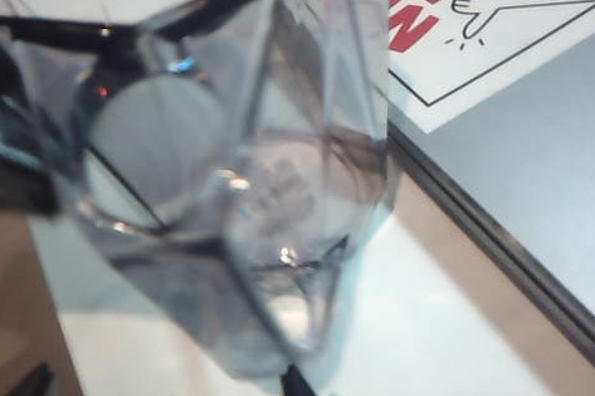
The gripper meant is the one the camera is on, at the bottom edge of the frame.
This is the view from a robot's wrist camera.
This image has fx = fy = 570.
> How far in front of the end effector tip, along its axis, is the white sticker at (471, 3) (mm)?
roughly 116 mm
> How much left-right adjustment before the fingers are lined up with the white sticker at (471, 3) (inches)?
3.2 in to the right
